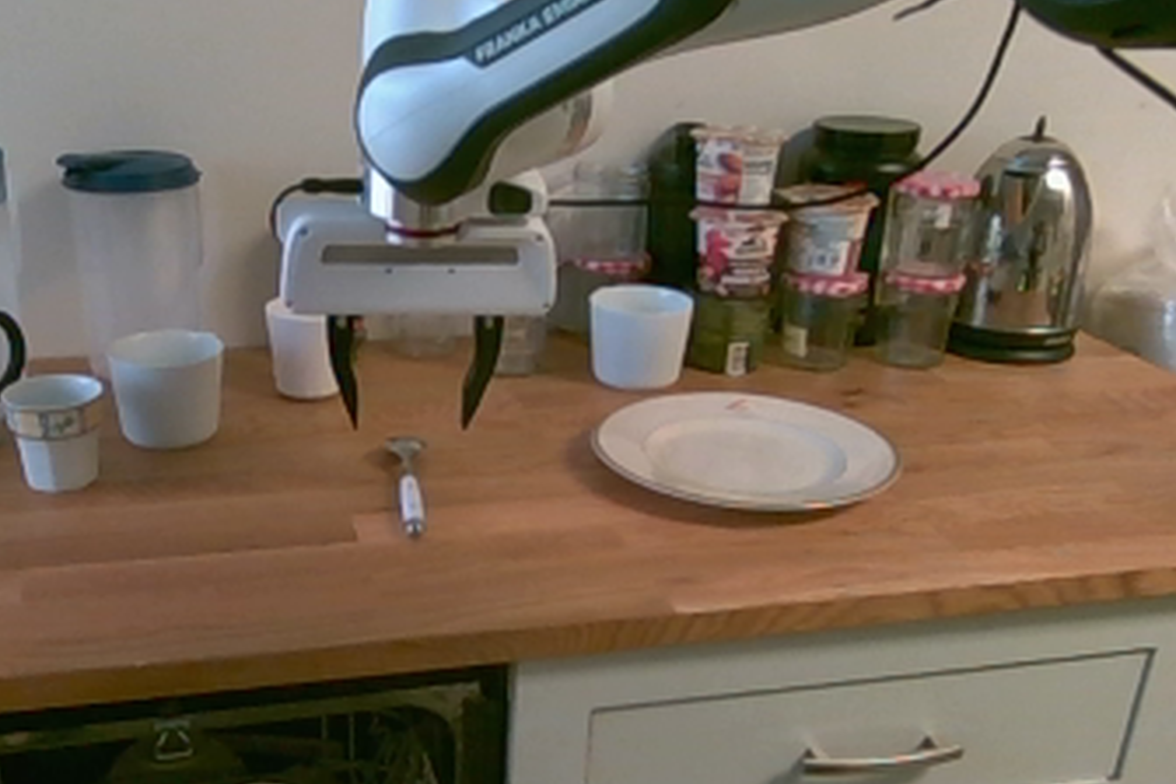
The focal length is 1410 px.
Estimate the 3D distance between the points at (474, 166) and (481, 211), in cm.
15.9
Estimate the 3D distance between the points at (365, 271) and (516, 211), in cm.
11.5
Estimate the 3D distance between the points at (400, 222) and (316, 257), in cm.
7.1
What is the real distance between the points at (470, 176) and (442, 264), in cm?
18.8
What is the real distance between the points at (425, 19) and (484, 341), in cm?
24.6
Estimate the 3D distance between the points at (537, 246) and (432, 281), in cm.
7.9
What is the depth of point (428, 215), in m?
0.958
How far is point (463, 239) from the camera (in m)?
0.994
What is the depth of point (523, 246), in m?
0.998
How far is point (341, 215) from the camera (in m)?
0.985
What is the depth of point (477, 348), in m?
1.047
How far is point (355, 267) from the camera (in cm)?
100.3
